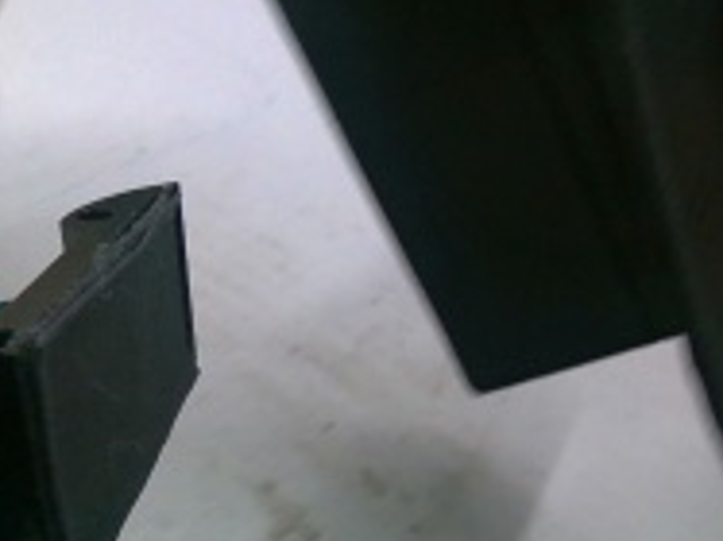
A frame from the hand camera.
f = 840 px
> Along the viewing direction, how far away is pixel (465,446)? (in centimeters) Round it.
26
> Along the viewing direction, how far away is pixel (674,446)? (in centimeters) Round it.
31
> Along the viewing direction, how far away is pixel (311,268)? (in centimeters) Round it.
31
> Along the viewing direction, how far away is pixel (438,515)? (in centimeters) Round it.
24
